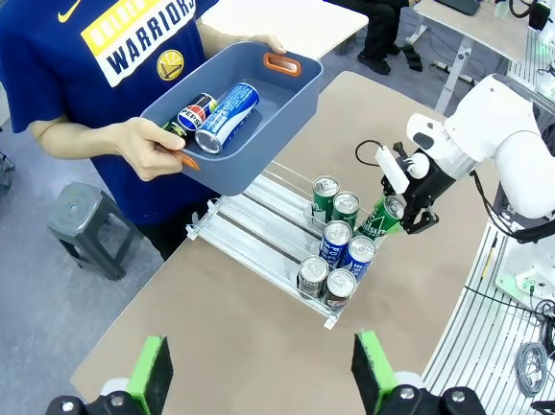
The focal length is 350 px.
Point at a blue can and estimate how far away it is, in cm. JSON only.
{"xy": [362, 249], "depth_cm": 59.5}
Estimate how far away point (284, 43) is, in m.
1.137
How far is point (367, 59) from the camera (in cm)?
230.8
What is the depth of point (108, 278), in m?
1.668
